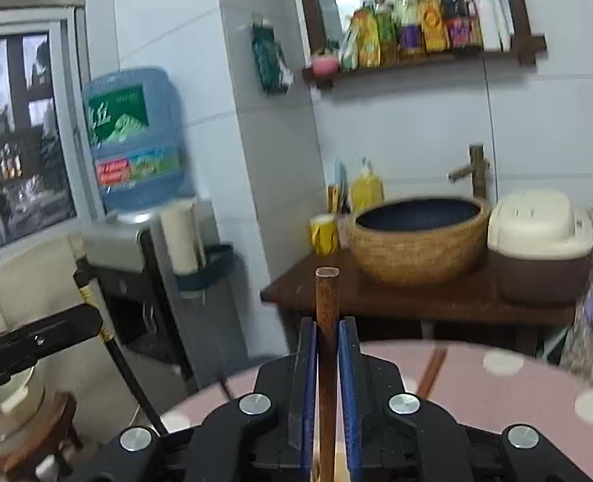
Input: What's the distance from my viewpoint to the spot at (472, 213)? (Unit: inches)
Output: 37.5 inches
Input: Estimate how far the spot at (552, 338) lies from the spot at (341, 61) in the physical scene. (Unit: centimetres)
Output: 97.7 centimetres
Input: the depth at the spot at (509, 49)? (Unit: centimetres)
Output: 84.6 centimetres
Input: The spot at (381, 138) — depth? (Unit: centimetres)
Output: 120.8 centimetres
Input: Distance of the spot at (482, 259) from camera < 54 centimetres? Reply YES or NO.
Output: NO
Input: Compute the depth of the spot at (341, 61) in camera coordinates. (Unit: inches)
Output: 43.4 inches
